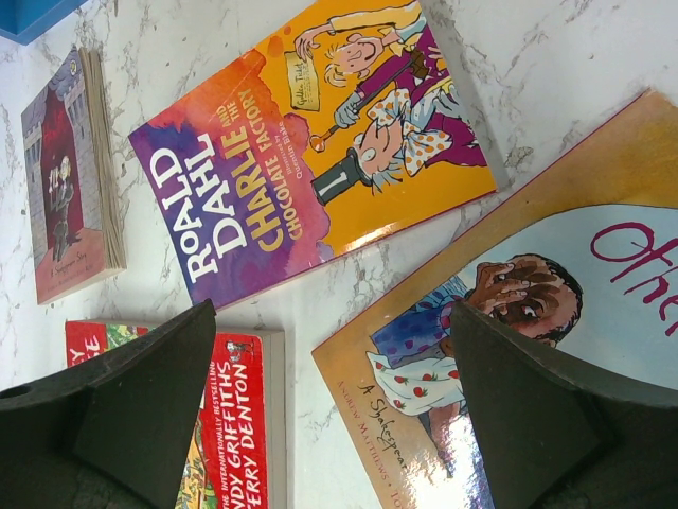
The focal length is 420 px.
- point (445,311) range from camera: 0.19 m.
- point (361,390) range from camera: 0.21 m.
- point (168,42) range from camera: 0.31 m.
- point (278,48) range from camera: 0.23 m.
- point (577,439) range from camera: 0.07 m.
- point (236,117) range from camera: 0.24 m.
